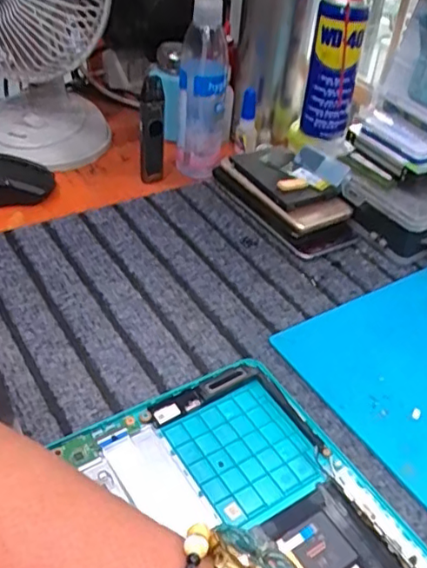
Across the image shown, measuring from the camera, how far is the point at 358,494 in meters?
0.361

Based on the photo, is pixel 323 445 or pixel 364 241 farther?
pixel 364 241

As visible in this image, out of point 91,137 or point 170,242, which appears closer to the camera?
point 170,242

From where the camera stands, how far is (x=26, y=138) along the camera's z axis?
2.216 ft

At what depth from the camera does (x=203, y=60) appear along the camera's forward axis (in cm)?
62.3

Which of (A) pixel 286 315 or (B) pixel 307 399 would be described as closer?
(B) pixel 307 399

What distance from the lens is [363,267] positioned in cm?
55.8

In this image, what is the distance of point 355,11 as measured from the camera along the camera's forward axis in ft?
1.940

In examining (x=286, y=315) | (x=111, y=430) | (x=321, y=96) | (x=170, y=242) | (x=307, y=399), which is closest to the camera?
(x=111, y=430)

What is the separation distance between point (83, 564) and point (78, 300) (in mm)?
287

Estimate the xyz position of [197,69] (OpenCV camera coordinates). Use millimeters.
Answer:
(-17, -228, 629)

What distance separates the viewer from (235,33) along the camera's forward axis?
735 mm

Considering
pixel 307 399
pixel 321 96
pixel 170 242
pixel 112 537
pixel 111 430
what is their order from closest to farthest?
pixel 112 537, pixel 111 430, pixel 307 399, pixel 170 242, pixel 321 96

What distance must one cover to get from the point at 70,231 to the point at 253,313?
198 millimetres

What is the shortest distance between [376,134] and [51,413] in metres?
0.411

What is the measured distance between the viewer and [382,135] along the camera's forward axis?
0.590m

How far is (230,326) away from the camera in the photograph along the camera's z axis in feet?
1.590

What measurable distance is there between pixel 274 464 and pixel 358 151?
362mm

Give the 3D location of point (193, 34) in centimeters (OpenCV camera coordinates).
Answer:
(-2.1, -26.0, 61.6)

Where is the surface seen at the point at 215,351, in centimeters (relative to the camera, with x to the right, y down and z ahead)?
(0.1, 5.2, 45.8)

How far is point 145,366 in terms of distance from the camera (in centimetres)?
44.1

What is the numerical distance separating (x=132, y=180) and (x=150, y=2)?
264 mm

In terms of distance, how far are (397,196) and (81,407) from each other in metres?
0.354
